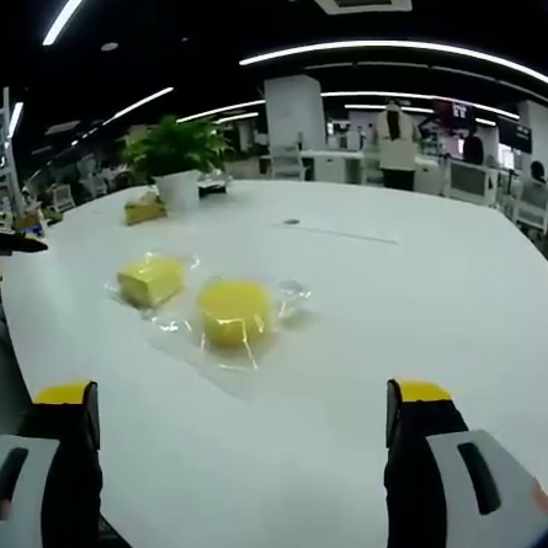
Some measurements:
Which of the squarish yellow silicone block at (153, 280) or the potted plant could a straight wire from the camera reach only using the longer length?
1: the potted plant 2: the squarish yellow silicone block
1

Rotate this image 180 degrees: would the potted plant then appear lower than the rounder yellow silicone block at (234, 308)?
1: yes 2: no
1

